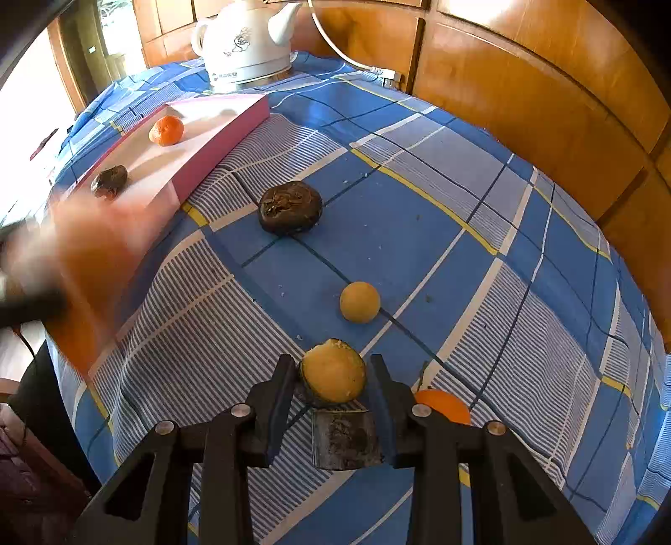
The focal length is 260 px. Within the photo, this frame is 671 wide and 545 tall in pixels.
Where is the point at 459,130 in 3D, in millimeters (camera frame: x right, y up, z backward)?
(174, 218, -263)

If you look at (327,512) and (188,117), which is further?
(188,117)

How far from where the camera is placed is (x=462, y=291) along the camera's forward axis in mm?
167

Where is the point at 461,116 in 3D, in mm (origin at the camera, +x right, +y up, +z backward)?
(211, 282, -301)

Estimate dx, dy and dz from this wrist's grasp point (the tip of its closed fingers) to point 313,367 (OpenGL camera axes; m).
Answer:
(-0.009, 0.001, 0.010)

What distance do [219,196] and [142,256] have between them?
0.08m

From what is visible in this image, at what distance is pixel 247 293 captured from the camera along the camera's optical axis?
0.16 meters

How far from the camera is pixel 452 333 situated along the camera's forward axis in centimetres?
15.5

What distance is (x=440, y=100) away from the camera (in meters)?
0.30

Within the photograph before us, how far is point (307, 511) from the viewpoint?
10.4cm

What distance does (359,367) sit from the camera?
0.401 feet

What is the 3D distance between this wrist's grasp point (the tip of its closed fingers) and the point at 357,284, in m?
0.05

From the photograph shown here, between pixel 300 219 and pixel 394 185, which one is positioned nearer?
pixel 300 219

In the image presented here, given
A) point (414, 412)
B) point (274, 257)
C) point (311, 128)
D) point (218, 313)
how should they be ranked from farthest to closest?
point (311, 128) > point (274, 257) > point (218, 313) > point (414, 412)

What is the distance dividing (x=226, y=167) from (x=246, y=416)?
0.659 ft

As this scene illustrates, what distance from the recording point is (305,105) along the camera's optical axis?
9.90 inches

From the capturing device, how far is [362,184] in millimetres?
206

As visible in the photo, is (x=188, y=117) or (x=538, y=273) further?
(x=188, y=117)

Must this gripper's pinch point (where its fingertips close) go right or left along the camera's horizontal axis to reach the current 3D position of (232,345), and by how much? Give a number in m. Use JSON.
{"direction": "left", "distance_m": 0.059}

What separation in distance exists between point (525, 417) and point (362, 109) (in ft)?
1.20

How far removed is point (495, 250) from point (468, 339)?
0.288ft

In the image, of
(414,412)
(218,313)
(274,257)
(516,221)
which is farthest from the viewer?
(516,221)

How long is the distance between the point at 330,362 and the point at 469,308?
0.11 m

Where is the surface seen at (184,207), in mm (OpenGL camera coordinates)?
(-123, 72, -185)

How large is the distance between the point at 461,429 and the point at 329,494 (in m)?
0.09

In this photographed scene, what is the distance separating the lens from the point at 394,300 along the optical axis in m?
0.16

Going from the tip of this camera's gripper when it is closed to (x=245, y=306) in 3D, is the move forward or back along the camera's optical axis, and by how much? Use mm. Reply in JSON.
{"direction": "forward", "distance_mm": 27}
